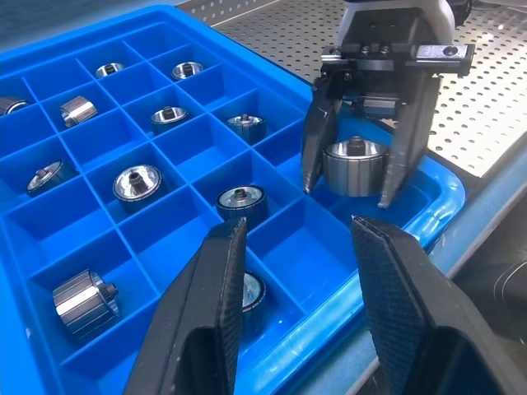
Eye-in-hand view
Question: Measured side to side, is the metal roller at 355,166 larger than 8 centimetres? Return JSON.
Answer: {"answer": false}

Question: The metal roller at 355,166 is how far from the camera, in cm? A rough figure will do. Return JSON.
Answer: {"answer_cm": 16}

